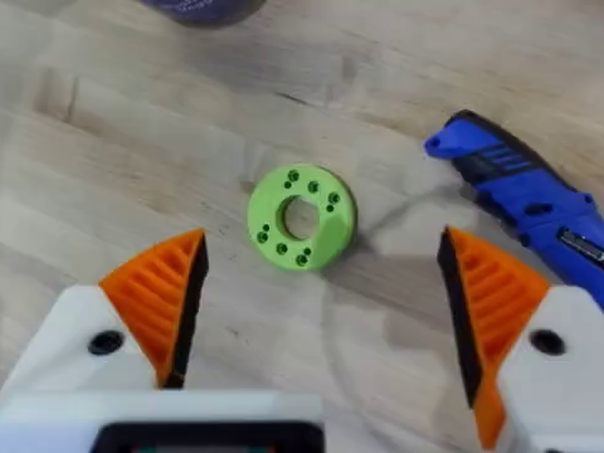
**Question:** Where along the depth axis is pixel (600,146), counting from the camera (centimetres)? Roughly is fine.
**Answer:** Around 34 centimetres.

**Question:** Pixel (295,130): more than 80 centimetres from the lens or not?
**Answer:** No.

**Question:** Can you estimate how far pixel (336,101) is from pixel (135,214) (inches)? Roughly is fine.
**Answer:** Around 8 inches.

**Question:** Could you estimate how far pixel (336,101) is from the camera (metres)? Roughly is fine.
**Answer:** Around 0.39 metres.

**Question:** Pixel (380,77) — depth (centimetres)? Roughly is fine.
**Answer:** Around 38 centimetres.

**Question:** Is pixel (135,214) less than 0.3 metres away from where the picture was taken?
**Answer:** No.

